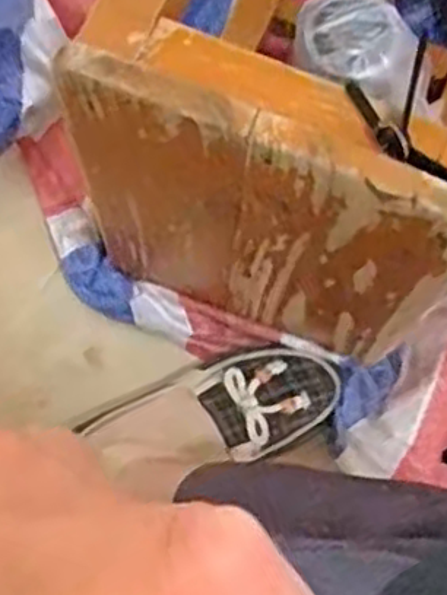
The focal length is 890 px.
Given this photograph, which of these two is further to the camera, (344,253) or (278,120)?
(344,253)

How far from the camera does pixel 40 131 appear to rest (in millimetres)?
730

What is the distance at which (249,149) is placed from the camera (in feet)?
1.361

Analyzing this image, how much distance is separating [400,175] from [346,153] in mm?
28

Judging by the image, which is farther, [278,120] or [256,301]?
[256,301]

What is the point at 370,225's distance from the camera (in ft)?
1.427

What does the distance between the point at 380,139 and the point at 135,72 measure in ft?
0.389

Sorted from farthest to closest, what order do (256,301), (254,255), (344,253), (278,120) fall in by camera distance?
(256,301), (254,255), (344,253), (278,120)

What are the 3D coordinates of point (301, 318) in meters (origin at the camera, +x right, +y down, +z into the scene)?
(0.056, 0.015, 0.633)

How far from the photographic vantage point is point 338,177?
1.324ft

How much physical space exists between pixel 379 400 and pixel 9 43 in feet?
1.319

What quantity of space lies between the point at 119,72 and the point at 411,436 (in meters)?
0.372

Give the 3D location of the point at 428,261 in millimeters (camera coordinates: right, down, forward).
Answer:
(104, -18, 447)

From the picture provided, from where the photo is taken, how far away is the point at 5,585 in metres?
0.129

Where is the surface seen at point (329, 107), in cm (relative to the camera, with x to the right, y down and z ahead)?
(5.0, -9.0, 41.4)

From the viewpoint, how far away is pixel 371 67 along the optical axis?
1.886 ft

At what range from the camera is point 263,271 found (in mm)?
573

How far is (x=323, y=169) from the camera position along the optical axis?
407 millimetres

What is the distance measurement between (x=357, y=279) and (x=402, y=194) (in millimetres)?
118

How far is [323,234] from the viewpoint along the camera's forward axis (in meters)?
0.471

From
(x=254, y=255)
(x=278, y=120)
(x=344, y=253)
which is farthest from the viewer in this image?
(x=254, y=255)

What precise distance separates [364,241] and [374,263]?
0.029 metres
